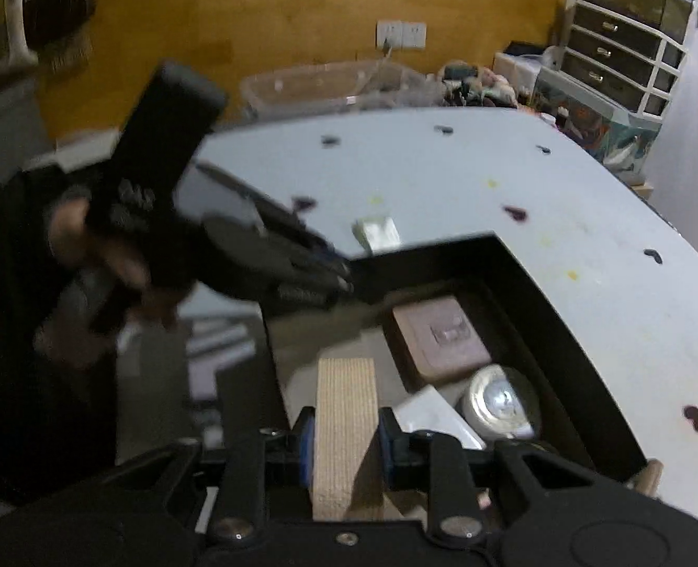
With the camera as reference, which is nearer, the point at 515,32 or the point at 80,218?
the point at 80,218

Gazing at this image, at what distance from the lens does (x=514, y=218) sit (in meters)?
0.404

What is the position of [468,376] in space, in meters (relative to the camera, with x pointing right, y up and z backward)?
(0.084, -0.064, -0.259)

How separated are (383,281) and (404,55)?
1113mm

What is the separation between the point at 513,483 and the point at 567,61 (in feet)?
4.456

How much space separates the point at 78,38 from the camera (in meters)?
0.698

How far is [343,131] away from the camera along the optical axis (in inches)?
21.21

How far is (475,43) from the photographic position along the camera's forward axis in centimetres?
110.8

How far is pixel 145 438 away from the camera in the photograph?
0.749ft

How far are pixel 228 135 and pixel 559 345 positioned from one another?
518 mm

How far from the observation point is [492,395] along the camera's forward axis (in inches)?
9.29

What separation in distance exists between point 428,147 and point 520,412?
0.395 m

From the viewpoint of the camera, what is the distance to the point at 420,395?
22.5 cm

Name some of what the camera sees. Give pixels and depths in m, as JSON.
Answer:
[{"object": "tan disc", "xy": [345, 407], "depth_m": 0.125}]

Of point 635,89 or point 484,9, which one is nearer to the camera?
point 635,89

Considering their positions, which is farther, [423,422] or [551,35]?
[551,35]

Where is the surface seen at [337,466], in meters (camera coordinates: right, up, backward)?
(-0.003, -0.055, -0.108)

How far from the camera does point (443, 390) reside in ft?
0.841
